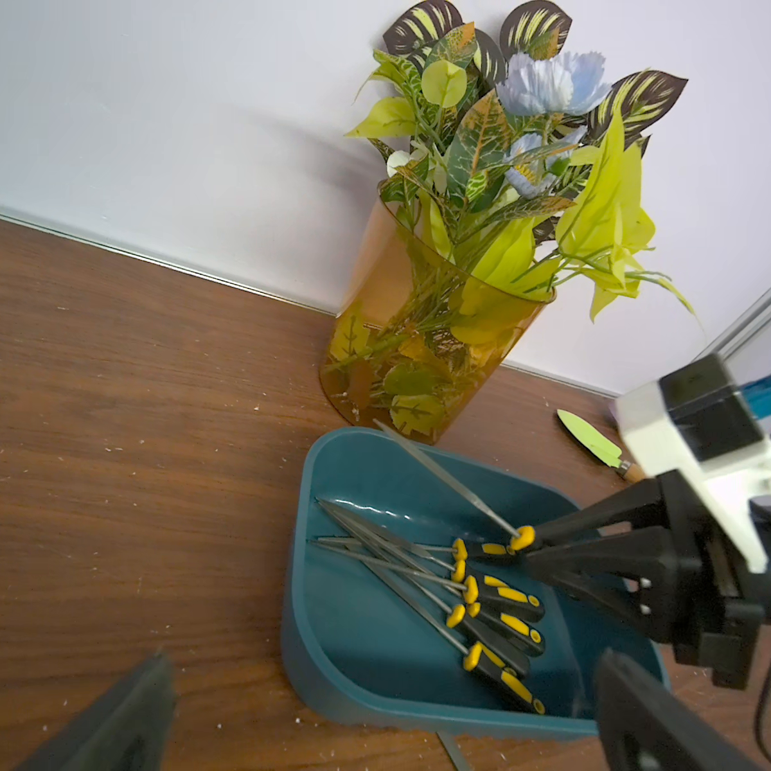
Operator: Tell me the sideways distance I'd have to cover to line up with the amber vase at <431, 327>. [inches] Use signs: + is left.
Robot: -1.7
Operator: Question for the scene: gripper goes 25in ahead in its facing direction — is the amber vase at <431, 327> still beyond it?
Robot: no
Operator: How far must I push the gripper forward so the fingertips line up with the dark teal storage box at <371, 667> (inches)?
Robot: 4.2
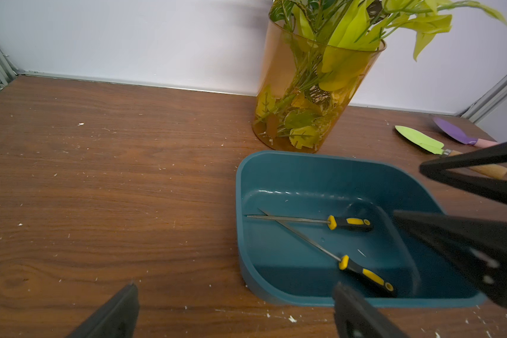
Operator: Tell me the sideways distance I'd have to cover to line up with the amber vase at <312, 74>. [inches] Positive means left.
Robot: -4.3
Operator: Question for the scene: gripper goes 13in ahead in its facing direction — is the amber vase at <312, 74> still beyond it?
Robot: no
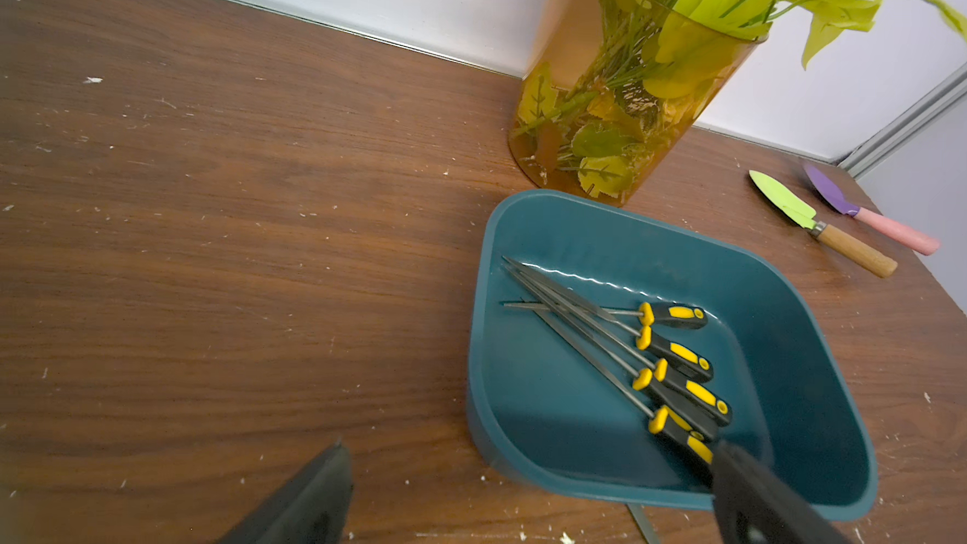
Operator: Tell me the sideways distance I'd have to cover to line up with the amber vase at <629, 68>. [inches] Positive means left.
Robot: -3.0
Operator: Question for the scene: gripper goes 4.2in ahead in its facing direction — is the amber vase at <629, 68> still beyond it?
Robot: yes
